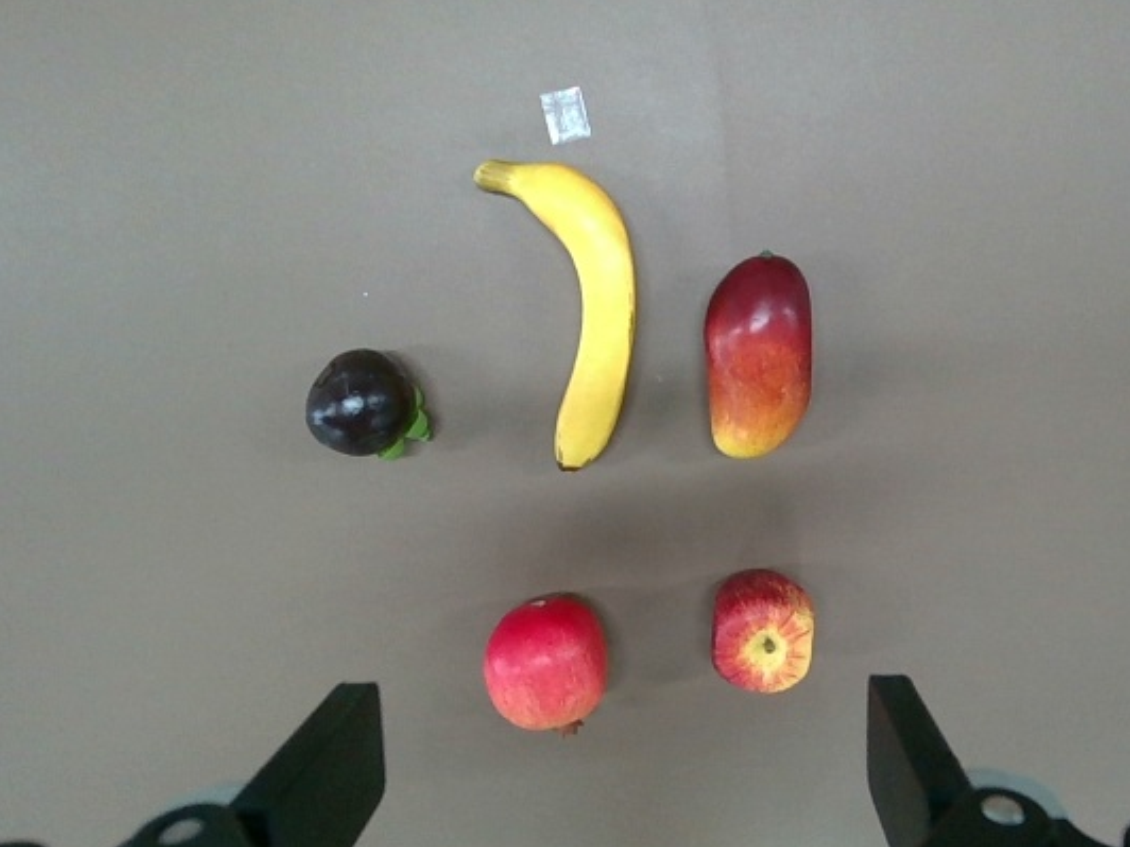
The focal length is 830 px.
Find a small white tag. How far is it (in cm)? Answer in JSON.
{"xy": [563, 107], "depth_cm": 48.7}
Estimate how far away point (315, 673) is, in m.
0.551
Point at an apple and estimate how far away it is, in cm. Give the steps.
Location: (763, 610)
Endpoints: (760, 691), (766, 570)
Span in pixels = √((766 − 760)² + (691 − 570)²) = 121 px
Real span ≈ 7.3 cm
Depth = focal length × real span ÷ span in pixels = 830 × 7.3 ÷ 121 = 50.1 cm
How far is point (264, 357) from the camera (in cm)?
50.8
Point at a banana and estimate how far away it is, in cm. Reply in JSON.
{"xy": [563, 198], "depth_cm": 47.0}
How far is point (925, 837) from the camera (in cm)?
11.0
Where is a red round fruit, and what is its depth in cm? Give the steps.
Location: (544, 665)
Endpoints: (544, 597), (544, 729)
Span in pixels = 729 − 597 = 132 px
Real span ≈ 7.8 cm
Depth = focal length × real span ÷ span in pixels = 830 × 7.8 ÷ 132 = 49.0 cm
